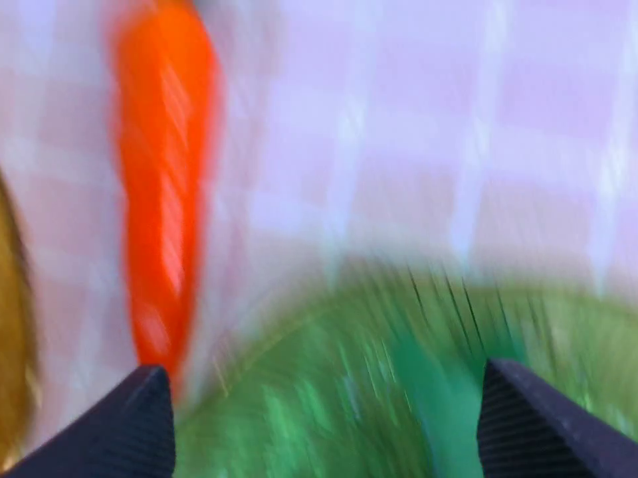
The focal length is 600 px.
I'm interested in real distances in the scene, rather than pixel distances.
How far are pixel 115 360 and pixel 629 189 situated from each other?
19.0 cm

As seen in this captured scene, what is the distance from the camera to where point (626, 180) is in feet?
0.638

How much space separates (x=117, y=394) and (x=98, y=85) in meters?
0.161

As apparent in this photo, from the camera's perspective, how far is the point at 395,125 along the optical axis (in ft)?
0.682

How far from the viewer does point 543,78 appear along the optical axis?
0.653ft

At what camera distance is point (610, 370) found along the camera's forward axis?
0.191m

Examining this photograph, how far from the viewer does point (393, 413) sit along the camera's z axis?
0.670 ft

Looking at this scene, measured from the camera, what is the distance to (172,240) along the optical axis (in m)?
0.204

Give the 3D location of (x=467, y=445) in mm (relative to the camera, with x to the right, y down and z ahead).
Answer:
(49, 69, 201)

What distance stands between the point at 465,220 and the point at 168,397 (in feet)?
0.407

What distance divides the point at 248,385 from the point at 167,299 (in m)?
0.043

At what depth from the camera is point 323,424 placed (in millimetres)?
208

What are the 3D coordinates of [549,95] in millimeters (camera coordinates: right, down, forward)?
(74, -47, 199)

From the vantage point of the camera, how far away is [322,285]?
0.698 ft

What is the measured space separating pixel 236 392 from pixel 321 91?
0.111 metres

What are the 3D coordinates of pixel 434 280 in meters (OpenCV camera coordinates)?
(0.039, 0.014, 0.205)

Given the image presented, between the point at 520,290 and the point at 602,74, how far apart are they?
0.073 meters

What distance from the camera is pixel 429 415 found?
0.203 meters
